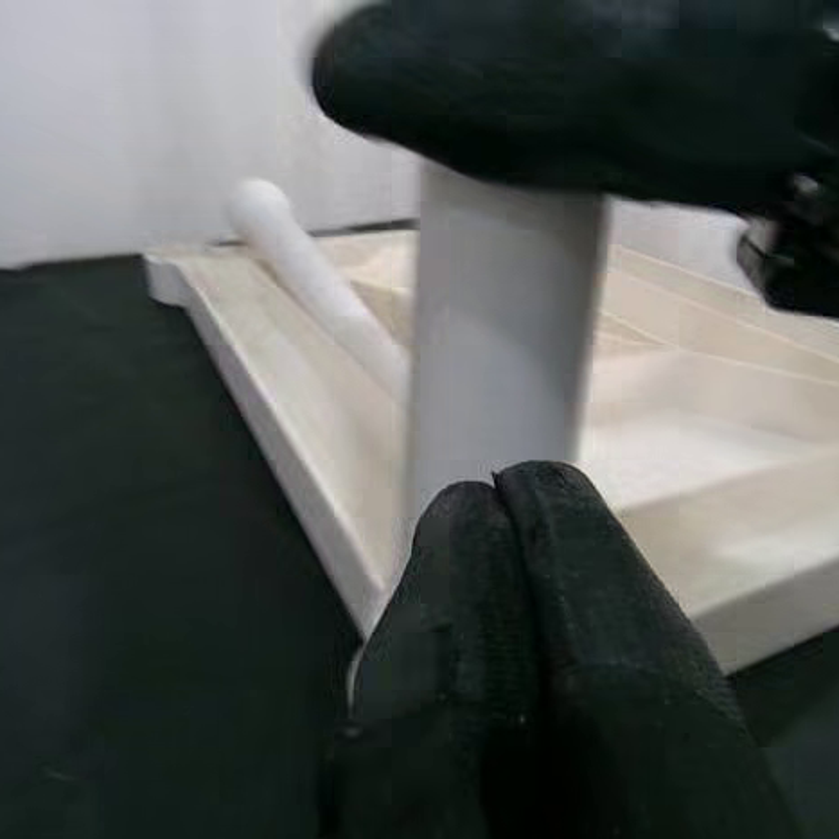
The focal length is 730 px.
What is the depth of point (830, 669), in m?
0.230
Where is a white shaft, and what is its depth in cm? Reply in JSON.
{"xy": [511, 261], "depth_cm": 12.9}
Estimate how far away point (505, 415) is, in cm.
14.3
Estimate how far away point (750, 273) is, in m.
0.123
